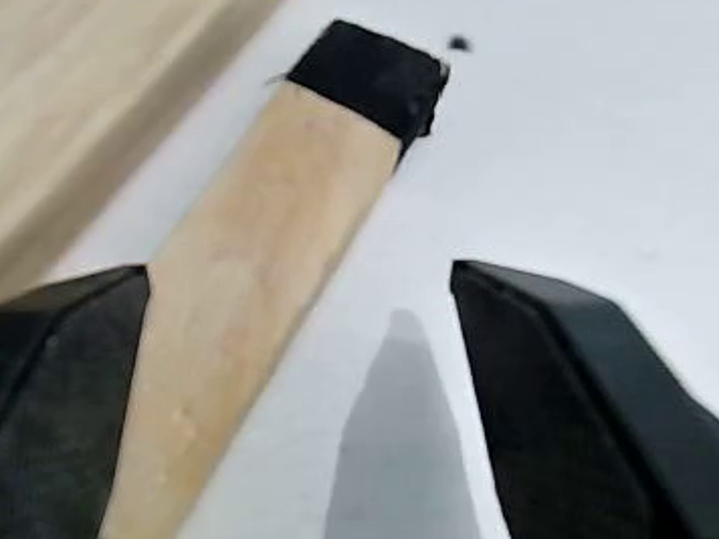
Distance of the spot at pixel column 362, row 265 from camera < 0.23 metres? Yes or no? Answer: Yes.
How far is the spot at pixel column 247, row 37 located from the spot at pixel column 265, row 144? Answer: 0.033 metres.
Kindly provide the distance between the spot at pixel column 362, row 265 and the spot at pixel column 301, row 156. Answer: 0.024 metres.
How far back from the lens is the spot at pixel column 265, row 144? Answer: 0.113 metres.
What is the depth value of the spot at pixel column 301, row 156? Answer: 0.113 metres.
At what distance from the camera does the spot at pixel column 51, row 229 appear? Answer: 0.101 metres.
